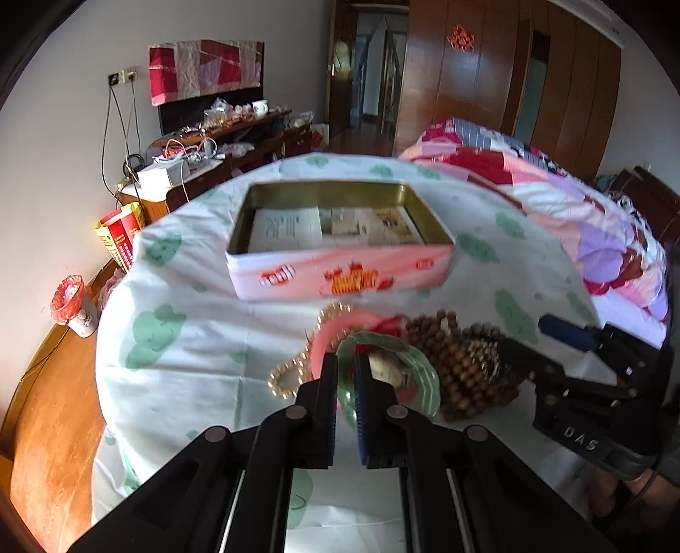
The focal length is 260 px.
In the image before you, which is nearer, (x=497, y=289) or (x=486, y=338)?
(x=486, y=338)

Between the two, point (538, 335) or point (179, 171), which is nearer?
point (538, 335)

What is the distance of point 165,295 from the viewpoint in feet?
0.615

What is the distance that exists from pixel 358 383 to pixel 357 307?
4.91 inches

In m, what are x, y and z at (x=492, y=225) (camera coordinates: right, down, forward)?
(0.224, -0.101, 0.336)

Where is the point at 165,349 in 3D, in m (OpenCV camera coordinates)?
(-0.131, 0.042, 0.158)

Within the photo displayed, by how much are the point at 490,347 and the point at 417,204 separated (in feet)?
0.603

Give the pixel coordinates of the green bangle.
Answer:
(419,374)

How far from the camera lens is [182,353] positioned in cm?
15.8

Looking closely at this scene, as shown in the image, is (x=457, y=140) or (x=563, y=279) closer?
(x=563, y=279)

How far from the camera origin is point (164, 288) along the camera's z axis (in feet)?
0.629

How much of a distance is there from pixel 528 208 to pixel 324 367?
2.250ft

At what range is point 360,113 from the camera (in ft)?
12.011

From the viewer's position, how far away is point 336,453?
0.418 feet

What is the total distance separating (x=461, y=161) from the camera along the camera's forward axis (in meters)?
0.729

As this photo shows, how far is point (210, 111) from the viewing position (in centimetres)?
104.4

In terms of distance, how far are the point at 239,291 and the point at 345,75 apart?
3.764m

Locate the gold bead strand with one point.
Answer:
(293, 374)

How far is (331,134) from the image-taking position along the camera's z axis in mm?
2885
